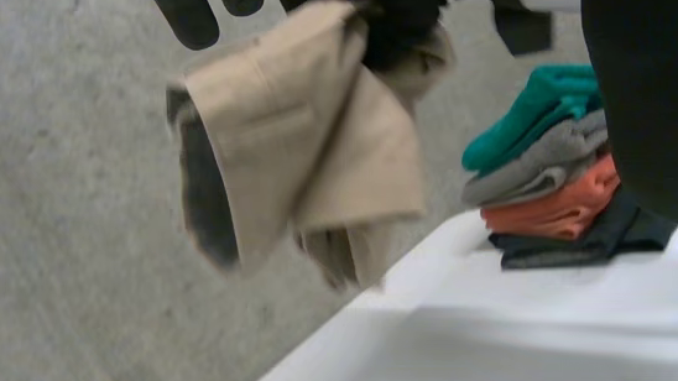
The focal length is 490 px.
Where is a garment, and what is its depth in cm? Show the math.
Position in the image: (557, 158)
Edges: (529, 149), (554, 190)
Apparent size = sqrt((554 - 529)^2 + (190 - 149)^2) = 48 px
True size ≈ 5.7 cm
Distance from the camera = focal length * true size / apparent size = 490 * 5.7 / 48 = 58.2 cm
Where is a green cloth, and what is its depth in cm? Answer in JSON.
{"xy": [561, 93], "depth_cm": 54.9}
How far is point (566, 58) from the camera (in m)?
1.42
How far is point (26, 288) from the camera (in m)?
0.55
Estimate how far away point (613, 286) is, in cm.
50.2
